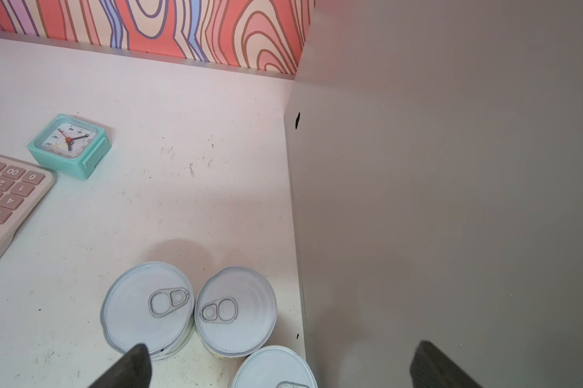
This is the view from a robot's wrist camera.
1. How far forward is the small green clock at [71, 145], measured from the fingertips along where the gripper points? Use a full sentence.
The forward distance from the fingertips along the gripper's axis to the small green clock at [71, 145] is 26.7 cm.
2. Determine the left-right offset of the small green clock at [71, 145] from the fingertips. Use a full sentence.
Measured left/right from the fingertips, the small green clock at [71, 145] sits 24.8 cm to the left.
